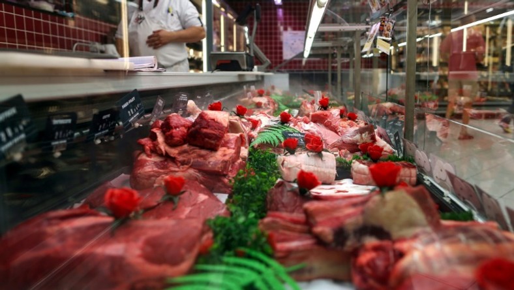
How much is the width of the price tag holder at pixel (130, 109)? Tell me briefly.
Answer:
Probably around 0.07 m.
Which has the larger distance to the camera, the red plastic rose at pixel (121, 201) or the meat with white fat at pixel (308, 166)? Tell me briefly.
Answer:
The meat with white fat is the farther one.
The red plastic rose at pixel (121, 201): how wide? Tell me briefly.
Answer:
Roughly 0.04 m.
